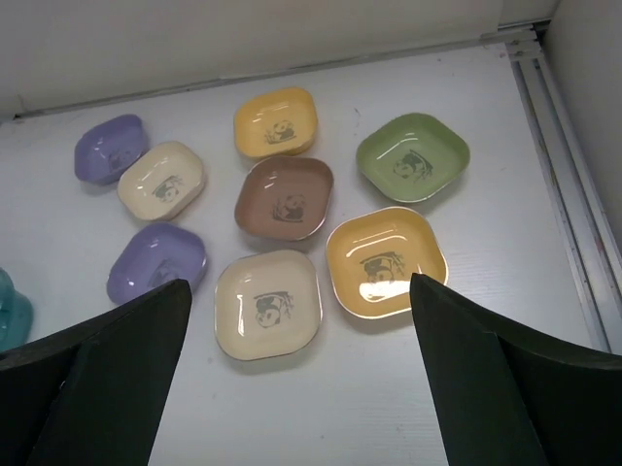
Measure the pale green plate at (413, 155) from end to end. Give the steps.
Real size ≈ 13.9 cm
Edge pixels: (374, 184), (450, 129)
Apparent size = √((450 − 374)² + (184 − 129)²) = 94 px
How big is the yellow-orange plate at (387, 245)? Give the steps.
Real size ≈ 14.5 cm
Edge pixels: (332, 281), (438, 244)
Apparent size = √((438 − 332)² + (281 − 244)²) = 112 px
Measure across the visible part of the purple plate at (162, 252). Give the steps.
Real size ≈ 14.5 cm
Edge pixels: (111, 269), (204, 250)
Apparent size = √((204 − 111)² + (269 − 250)²) = 95 px
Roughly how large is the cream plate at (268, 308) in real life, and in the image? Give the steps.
Real size ≈ 14.2 cm
Edge pixels: (215, 312), (319, 297)
Apparent size = √((319 − 215)² + (312 − 297)²) = 105 px
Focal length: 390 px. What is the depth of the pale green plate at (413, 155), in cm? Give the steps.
Distance from the camera = focal length × real size ÷ apparent size = 390 × 13.9 ÷ 94 = 57.7 cm
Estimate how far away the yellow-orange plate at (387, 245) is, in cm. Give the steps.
Distance from the camera = focal length × real size ÷ apparent size = 390 × 14.5 ÷ 112 = 50.5 cm
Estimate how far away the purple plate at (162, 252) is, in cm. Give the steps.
Distance from the camera = focal length × real size ÷ apparent size = 390 × 14.5 ÷ 95 = 59.5 cm
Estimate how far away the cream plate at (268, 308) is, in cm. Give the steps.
Distance from the camera = focal length × real size ÷ apparent size = 390 × 14.2 ÷ 105 = 52.7 cm
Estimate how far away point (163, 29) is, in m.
0.699
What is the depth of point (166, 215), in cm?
62.9
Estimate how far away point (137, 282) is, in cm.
58.6
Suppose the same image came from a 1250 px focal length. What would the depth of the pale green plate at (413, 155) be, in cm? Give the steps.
Distance from the camera = focal length × real size ÷ apparent size = 1250 × 13.9 ÷ 94 = 184.8 cm
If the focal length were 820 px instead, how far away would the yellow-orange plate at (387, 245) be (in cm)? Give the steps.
Distance from the camera = focal length × real size ÷ apparent size = 820 × 14.5 ÷ 112 = 106.2 cm
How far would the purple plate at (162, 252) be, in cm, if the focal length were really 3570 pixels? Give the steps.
Distance from the camera = focal length × real size ÷ apparent size = 3570 × 14.5 ÷ 95 = 544.9 cm
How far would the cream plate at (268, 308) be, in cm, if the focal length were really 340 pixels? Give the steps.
Distance from the camera = focal length × real size ÷ apparent size = 340 × 14.2 ÷ 105 = 46.0 cm
